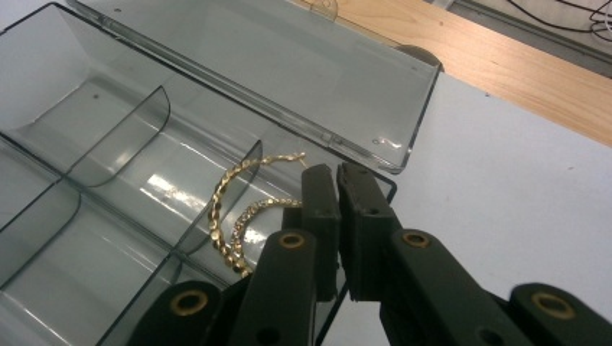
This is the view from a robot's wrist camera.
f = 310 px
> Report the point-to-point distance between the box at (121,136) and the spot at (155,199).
0.034 m
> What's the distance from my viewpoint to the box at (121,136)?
0.148 m
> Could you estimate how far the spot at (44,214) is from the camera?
0.133 m
